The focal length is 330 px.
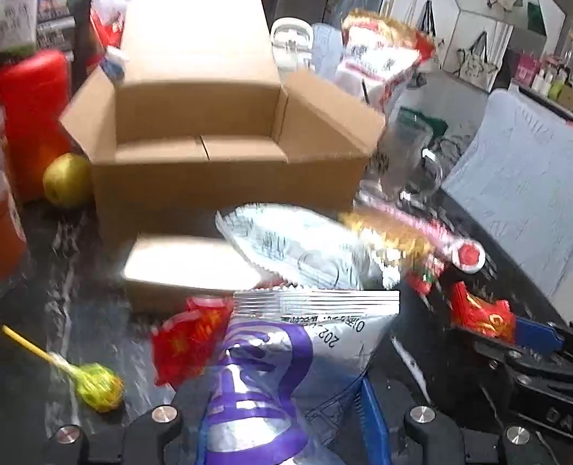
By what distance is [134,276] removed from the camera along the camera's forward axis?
19.3 centimetres

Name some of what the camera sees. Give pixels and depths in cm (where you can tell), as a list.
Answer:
- silver-purple packet (280, 418): 7.9 cm
- open cardboard box (204, 153)

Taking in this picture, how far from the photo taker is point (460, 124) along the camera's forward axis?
201.9 cm

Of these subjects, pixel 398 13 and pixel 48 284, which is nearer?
pixel 48 284

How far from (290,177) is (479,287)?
0.757ft

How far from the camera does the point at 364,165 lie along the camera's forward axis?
0.291 metres

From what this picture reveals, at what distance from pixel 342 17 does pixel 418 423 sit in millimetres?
2426

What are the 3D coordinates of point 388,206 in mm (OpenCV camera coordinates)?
(114, -30, 361)

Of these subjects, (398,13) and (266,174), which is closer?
(266,174)

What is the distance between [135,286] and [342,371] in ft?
0.498

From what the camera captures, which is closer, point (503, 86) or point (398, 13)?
point (398, 13)

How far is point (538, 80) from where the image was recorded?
1245mm

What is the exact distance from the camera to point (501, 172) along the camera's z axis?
0.662m

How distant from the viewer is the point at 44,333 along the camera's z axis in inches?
7.03

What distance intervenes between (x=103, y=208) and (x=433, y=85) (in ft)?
8.070

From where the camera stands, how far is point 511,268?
1.168ft

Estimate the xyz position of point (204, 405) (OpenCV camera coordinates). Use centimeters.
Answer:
(-2.3, 4.7, 8.1)

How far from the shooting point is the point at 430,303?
10.89 inches
